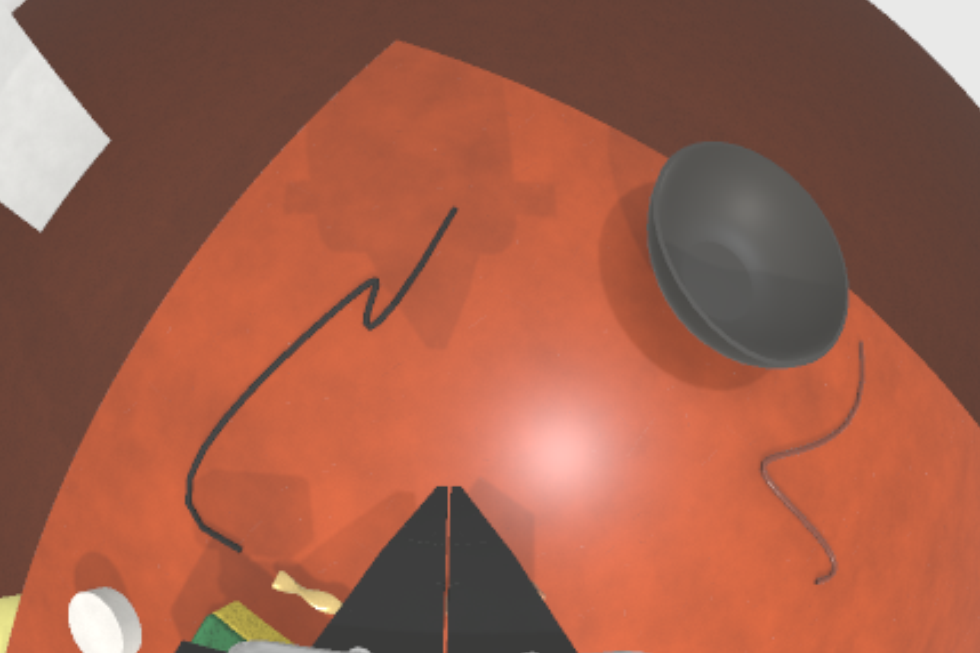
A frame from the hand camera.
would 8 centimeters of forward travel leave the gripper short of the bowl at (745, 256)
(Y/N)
Y
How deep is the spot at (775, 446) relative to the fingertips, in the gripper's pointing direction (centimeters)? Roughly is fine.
7 centimeters
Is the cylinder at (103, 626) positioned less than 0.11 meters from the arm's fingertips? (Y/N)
N
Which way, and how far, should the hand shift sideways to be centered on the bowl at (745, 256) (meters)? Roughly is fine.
0.21 meters to the right
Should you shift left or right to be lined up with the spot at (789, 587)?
right
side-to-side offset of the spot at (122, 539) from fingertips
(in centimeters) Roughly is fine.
21 centimeters to the left
